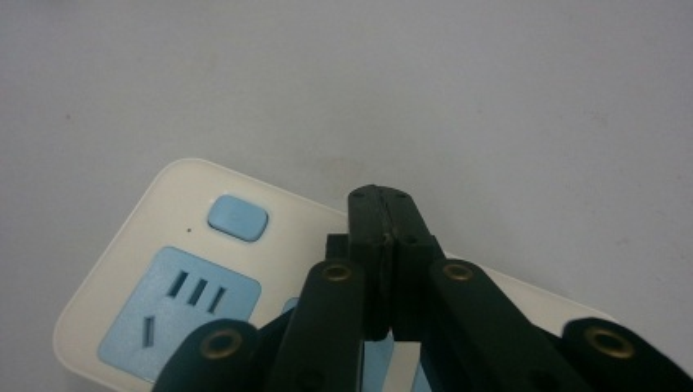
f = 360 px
How far into the scene is the strip at (123, 287), counting from the camera? Use cm.
10.2
How far does the camera sit from point (23, 140)? Use cm.
14.8
Depth check: is point (194, 97) in front of point (157, 203) from the camera's point of view? Answer yes or no.
no
Point (86, 317) — depth? Use cm.
9.8
Range to point (452, 102)? Use cm.
17.7
